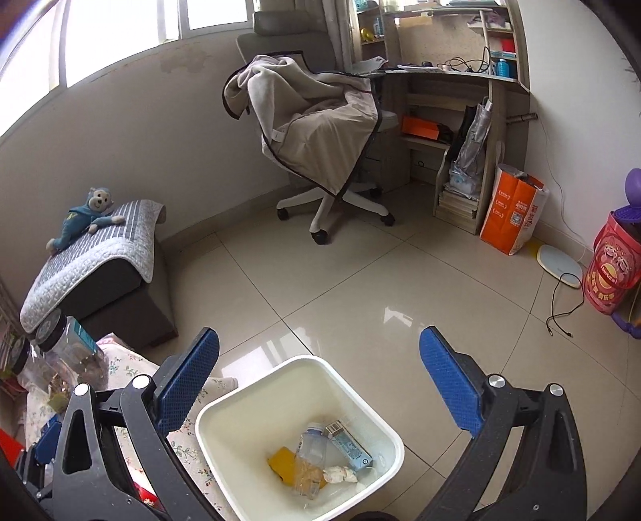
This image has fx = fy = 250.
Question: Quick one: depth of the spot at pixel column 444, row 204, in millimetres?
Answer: 1029

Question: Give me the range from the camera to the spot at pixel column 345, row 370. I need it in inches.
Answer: 23.1

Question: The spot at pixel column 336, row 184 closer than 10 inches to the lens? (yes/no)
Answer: No

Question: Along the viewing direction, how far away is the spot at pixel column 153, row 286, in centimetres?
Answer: 65.1

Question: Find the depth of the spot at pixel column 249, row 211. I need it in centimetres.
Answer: 130.9

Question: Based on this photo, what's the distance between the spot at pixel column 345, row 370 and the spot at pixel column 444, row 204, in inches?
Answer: 34.2

